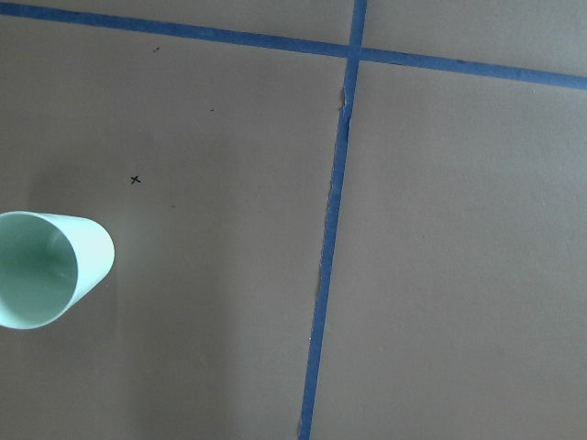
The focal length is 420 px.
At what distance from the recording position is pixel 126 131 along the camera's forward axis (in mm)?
346

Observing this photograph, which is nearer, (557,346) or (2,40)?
(2,40)

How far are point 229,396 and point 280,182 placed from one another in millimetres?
188

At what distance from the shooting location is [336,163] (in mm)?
352

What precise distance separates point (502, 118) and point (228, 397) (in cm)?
32.9

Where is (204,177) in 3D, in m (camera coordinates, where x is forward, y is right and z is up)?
(0.350, -0.074, 0.034)

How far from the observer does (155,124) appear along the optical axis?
13.62 inches

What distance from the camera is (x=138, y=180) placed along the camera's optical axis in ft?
1.144

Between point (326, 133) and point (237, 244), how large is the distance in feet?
0.387

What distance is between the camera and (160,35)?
0.341m

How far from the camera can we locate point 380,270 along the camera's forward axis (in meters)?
0.359

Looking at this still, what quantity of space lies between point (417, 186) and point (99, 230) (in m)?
0.261

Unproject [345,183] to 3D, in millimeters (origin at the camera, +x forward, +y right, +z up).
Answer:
(353, 42, 29)

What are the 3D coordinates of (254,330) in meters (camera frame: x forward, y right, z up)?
(0.360, -0.034, -0.095)

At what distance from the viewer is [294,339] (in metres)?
0.361

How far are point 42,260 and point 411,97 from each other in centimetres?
32.9

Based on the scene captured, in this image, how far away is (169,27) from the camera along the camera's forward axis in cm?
34.1

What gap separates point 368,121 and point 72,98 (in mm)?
241

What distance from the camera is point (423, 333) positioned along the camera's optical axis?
0.363 m
